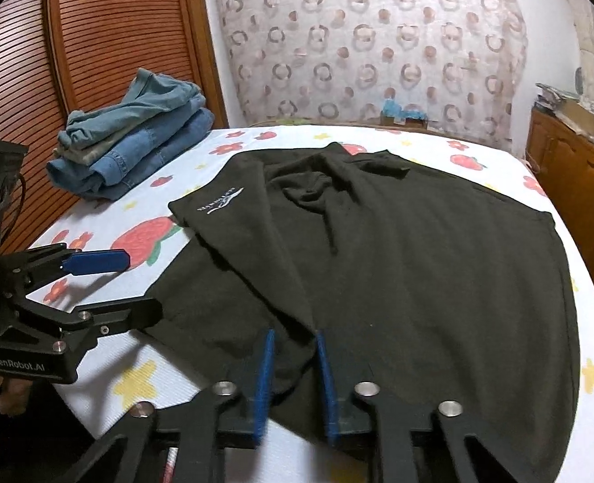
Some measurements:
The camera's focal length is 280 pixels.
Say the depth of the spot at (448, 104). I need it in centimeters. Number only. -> 149.0
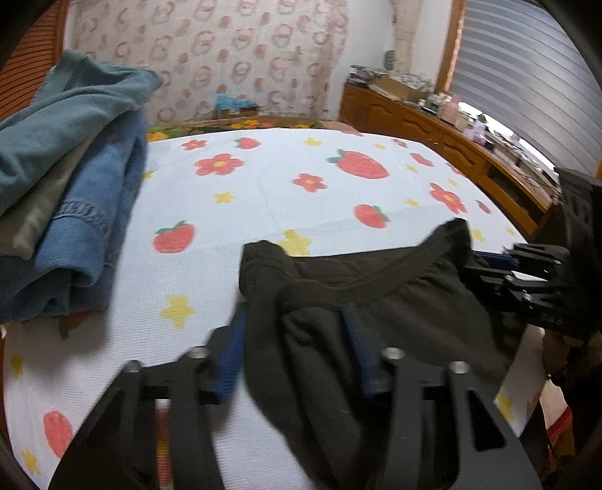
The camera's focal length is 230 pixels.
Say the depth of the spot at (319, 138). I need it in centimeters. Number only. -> 29.6
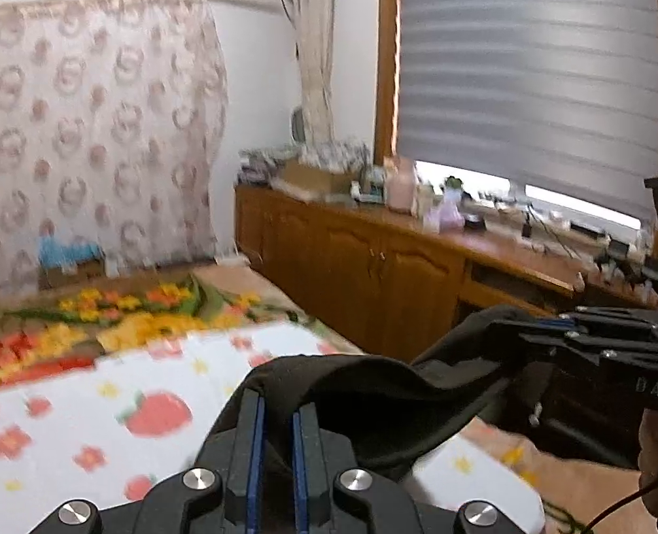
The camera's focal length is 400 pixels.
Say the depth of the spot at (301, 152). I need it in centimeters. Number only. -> 203.1
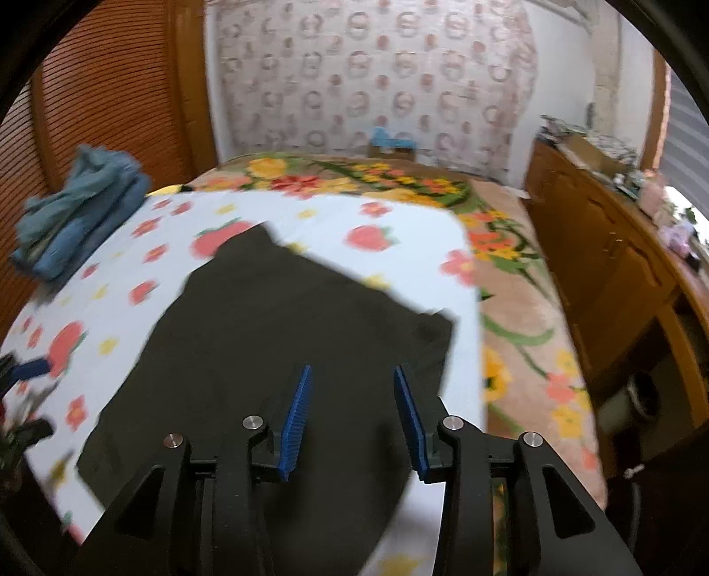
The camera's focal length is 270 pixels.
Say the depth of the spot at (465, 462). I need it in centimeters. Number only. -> 6.2
